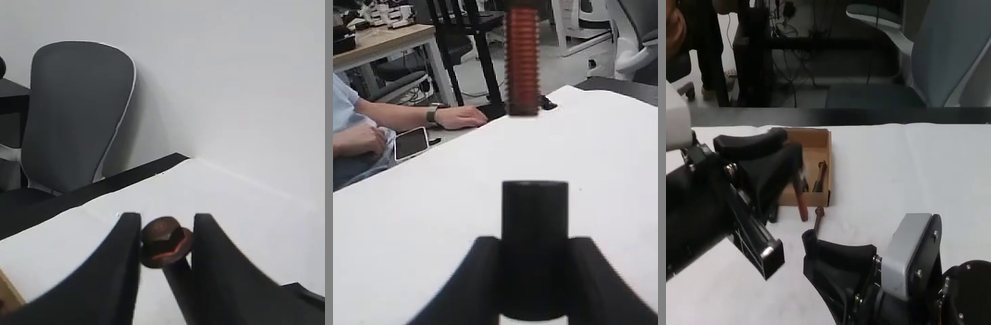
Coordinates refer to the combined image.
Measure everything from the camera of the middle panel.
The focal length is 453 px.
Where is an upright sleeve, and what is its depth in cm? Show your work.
Pixel: (535, 240)
Opposite edges: (531, 320), (536, 181)
Apparent span = √((536 − 531)² + (320 − 181)²) = 139 px
Actual span ≈ 3.4 cm
Distance from the camera = focal length × actual span / apparent span = 453 × 3.4 / 139 = 11.1 cm
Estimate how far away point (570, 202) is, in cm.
50.3
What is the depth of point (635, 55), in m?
1.442
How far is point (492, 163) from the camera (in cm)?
62.9
